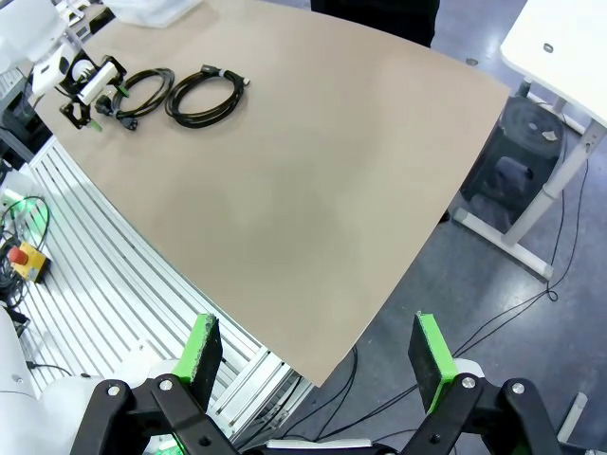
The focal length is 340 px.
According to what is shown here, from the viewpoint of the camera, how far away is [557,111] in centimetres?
140.5

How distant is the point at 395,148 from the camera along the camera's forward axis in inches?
19.28

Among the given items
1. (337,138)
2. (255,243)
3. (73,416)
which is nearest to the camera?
(73,416)

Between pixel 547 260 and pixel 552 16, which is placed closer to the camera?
pixel 552 16

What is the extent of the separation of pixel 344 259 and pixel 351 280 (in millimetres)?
29

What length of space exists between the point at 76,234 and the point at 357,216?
670mm

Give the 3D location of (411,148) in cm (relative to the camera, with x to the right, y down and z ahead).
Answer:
(15.9, -12.6, 48.6)

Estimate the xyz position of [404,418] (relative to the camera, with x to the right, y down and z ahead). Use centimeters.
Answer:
(36.2, 67.5, 108.6)

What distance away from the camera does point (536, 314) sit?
1.137 m

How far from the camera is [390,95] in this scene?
1.758 ft

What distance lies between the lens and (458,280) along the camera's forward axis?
125.5cm

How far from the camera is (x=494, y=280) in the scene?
1.226 metres

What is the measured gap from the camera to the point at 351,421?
3.629 feet

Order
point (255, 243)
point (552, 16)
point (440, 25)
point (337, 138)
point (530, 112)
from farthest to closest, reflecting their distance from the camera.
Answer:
point (440, 25) > point (530, 112) > point (552, 16) > point (337, 138) > point (255, 243)

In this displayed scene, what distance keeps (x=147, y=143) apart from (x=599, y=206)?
1889 millimetres

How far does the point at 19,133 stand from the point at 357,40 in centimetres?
226.4

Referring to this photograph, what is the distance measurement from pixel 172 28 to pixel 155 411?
957 millimetres

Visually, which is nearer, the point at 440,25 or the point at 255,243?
the point at 255,243

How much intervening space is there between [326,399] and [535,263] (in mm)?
984

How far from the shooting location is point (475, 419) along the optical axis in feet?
0.284

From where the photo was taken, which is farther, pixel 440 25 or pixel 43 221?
pixel 440 25

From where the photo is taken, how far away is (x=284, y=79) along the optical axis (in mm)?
587

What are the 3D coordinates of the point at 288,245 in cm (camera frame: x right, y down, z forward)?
(-2.1, 1.6, 45.0)
